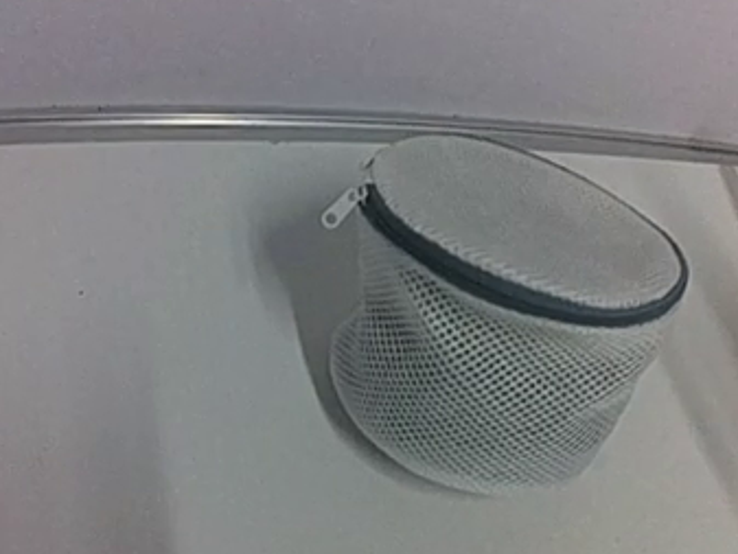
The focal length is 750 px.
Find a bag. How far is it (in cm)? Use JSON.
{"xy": [498, 340], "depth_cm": 31.7}
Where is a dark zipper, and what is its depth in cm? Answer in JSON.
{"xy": [478, 283], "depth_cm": 30.4}
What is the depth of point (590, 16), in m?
0.587
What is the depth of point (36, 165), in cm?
44.3
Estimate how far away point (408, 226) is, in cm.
31.3
